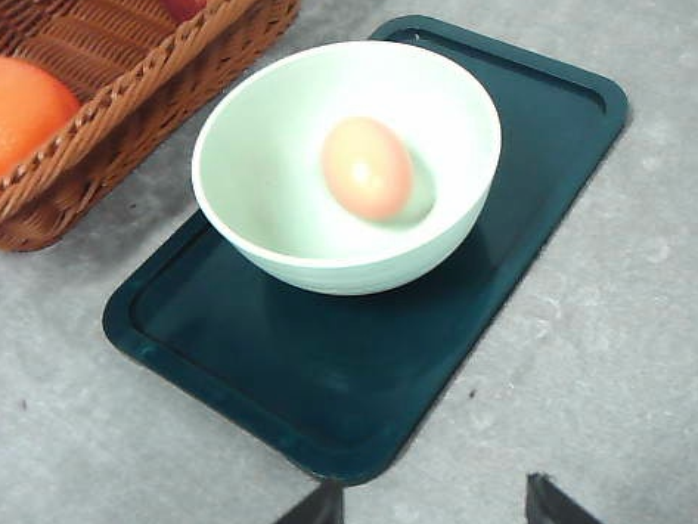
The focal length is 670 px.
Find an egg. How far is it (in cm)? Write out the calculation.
Pixel: (365, 160)
Edges: (331, 132), (405, 206)
Size in pixels = sqrt((405 - 331)^2 + (206 - 132)^2) = 105 px
Real size ≈ 5.0 cm
Depth = focal length * real size / size in pixels = 670 * 5.0 / 105 = 31.9 cm
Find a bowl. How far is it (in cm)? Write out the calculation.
Pixel: (260, 186)
Edges: (209, 117), (481, 208)
Size in pixels = sqrt((481 - 209)^2 + (208 - 117)^2) = 287 px
Real size ≈ 12.6 cm
Depth = focal length * real size / size in pixels = 670 * 12.6 / 287 = 29.4 cm
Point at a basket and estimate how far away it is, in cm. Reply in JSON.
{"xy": [142, 71], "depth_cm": 32.4}
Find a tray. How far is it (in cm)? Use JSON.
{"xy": [332, 378], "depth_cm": 30.1}
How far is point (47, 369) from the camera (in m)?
0.318
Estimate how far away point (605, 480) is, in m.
0.274
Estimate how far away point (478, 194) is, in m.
0.271
